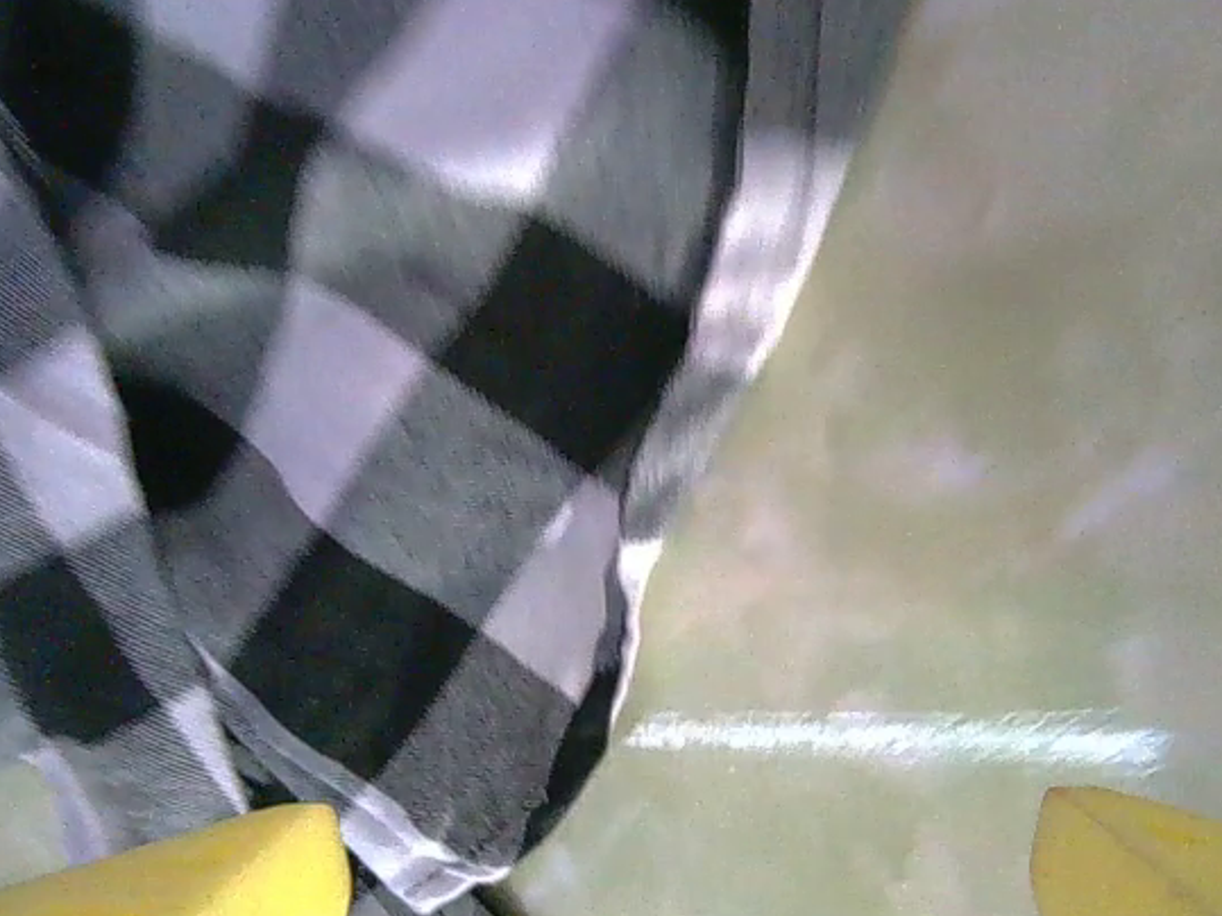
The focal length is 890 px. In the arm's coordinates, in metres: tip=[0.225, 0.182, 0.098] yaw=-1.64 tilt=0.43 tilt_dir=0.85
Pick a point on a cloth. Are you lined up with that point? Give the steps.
Cloth: pixel (372, 270)
Spot straight below the gripper: (837, 603)
Offset right in the image ≈ -0.092 m
Offset up in the image ≈ 0.067 m
Image right, in the arm's axes = (cos(yaw), sin(yaw)) = (cos(-1.64), sin(-1.64)) = (-0.069, -0.998)
Image up, in the arm's axes = (-sin(yaw), cos(yaw)) = (0.998, -0.069)
Move = offset right × image right + offset up × image up = -0.092 × (-0.069, -0.998) + 0.067 × (0.998, -0.069) = (0.073, 0.087) m
Target = tip + move = (0.225, 0.182) + (0.073, 0.087) = (0.298, 0.269) m
Length of the move = √(0.073² + 0.087²) = 0.114 m
Lined up (within 0.02 m)? 0.114 ≥ 0.02, so no
